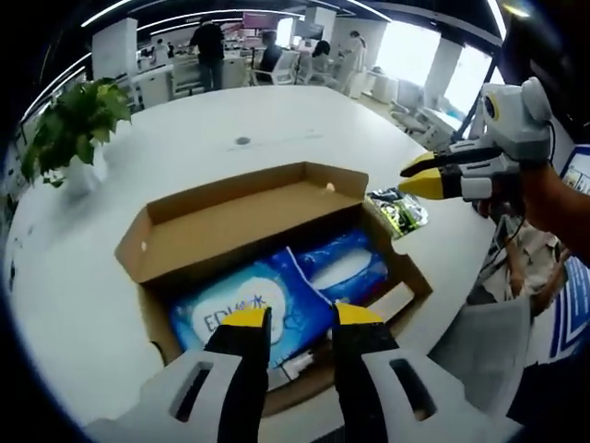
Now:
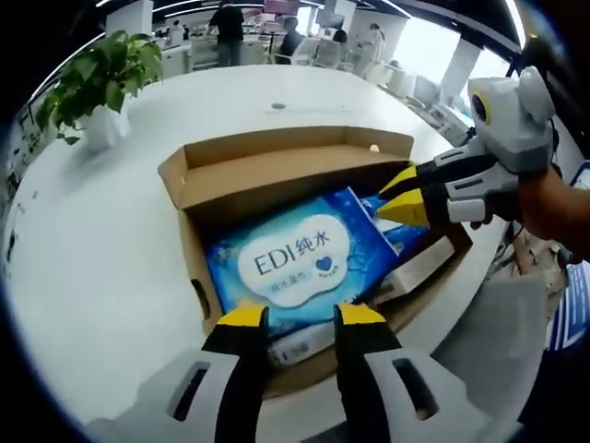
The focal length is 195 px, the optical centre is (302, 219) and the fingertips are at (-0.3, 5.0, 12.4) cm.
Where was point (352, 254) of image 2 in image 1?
[290, 313]
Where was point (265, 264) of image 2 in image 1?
[212, 323]
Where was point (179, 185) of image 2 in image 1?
[138, 255]
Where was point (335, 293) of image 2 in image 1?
[272, 348]
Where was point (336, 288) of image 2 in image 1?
[276, 343]
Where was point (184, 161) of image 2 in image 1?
[147, 222]
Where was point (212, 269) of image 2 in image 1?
[173, 323]
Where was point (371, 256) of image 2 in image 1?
[307, 316]
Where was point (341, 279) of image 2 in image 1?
[278, 337]
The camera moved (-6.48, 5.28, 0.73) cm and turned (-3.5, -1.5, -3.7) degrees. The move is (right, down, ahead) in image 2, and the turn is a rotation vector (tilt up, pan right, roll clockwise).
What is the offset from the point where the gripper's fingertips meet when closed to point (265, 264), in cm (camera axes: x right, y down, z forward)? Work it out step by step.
In image 1: (212, 323)
Lens distortion: too large to triangulate
Estimated depth ≈ 17.4 cm
Right of the camera ≈ -3.5 cm
Down from the camera ≈ 4.1 cm
Offset = (right, down, depth) - fingertips = (-3.5, 4.1, 17.4) - (-0.3, 5.0, 12.4) = (-3.2, -0.9, 5.0) cm
Between the fingers? no
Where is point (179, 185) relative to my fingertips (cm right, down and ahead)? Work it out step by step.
In image 1: (138, 255)
Lens distortion: too large to triangulate
Estimated depth ≈ 16.4 cm
Right of the camera ≈ -12.3 cm
Down from the camera ≈ -3.5 cm
Offset = (right, down, depth) - fingertips = (-12.3, -3.5, 16.4) - (-0.3, 5.0, 12.4) = (-12.0, -8.5, 4.0) cm
Between the fingers? no
